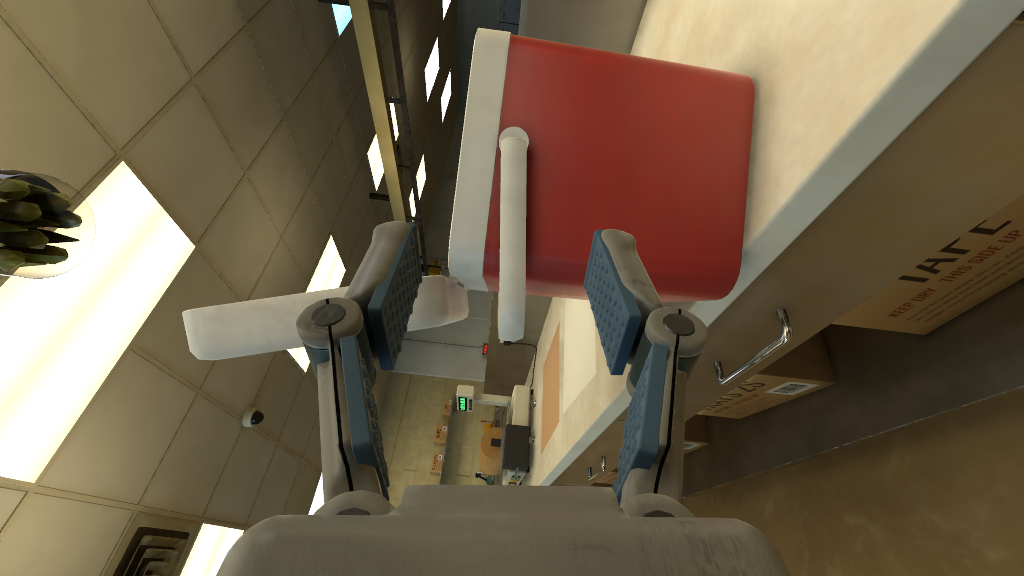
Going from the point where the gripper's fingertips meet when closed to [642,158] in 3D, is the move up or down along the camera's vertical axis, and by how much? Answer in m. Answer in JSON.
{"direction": "up", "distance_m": 0.123}

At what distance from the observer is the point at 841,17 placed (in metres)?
0.312

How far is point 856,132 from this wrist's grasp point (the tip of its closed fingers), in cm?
31.6

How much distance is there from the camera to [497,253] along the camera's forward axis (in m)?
0.392

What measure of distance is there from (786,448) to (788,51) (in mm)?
1200

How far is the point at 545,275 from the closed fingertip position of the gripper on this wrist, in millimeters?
272

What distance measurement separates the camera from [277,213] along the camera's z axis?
3011mm

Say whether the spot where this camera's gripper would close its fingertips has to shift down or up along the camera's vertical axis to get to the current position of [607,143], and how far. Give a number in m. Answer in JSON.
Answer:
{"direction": "up", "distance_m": 0.137}

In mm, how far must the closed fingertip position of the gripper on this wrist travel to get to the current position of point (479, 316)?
7655

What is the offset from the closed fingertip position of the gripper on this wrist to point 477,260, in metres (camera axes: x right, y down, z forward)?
(-0.031, -0.022, 0.257)

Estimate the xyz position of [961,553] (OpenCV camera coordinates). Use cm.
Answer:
(102.4, 60.5, 93.1)

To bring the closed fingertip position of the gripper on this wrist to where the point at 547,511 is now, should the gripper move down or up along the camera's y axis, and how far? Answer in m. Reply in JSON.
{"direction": "down", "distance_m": 0.036}

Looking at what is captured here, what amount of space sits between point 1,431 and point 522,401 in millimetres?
1939

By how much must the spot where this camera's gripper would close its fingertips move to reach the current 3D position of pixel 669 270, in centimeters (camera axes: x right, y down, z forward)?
(15.7, -1.3, 26.4)

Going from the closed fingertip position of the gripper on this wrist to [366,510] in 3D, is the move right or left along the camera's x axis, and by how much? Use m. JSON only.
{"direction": "left", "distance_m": 0.021}

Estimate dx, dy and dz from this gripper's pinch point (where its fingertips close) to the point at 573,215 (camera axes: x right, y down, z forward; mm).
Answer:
(62, -65, 259)

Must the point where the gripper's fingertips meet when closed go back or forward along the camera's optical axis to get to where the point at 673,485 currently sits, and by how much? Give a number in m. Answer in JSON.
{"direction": "back", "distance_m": 0.058}

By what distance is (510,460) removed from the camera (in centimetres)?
178.5

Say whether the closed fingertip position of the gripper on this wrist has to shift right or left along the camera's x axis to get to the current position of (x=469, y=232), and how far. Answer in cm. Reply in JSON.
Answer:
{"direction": "left", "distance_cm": 3.8}

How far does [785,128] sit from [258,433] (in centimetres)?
370.7
